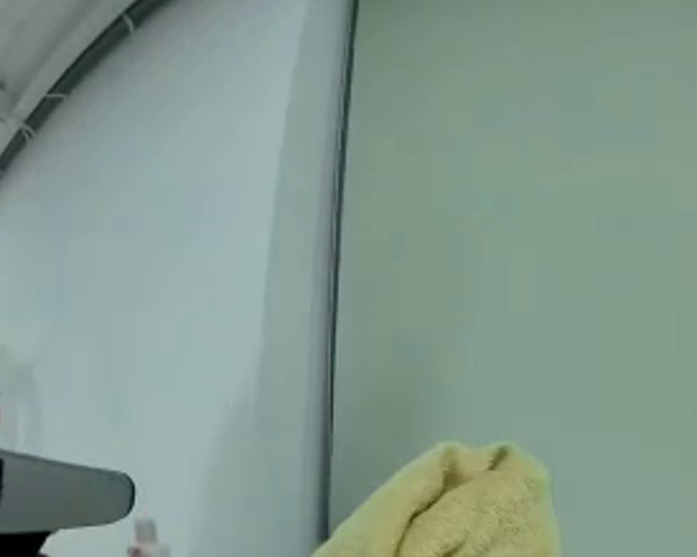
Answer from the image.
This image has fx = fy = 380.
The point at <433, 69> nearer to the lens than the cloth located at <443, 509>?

No.

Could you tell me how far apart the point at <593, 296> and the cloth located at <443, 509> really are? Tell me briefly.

roughly 55.0 cm

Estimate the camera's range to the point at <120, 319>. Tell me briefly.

Maybe 81.3 cm.

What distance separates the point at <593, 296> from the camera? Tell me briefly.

Approximately 51.6 cm.

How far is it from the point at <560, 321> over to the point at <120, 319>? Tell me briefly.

~87.8 cm

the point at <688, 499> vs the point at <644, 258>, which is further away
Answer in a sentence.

The point at <644, 258> sits farther back.

